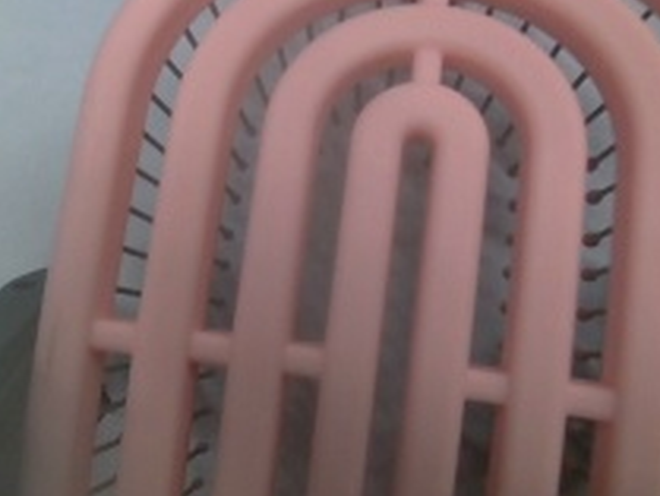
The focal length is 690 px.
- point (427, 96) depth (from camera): 0.07 meters
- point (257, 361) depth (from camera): 0.06 meters
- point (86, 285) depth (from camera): 0.06 meters
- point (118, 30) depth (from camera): 0.07 meters
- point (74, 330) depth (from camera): 0.06 meters
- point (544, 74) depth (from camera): 0.07 meters
